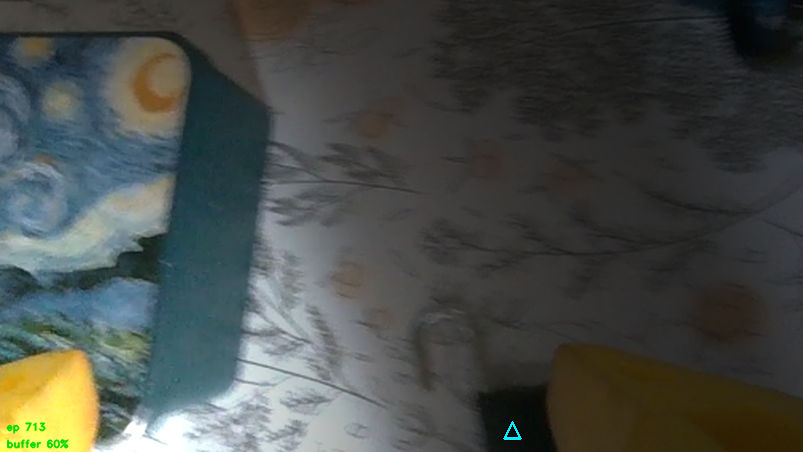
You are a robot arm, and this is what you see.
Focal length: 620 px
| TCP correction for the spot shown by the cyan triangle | right 66 mm, then down 103 mm |
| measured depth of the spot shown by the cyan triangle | 206 mm |
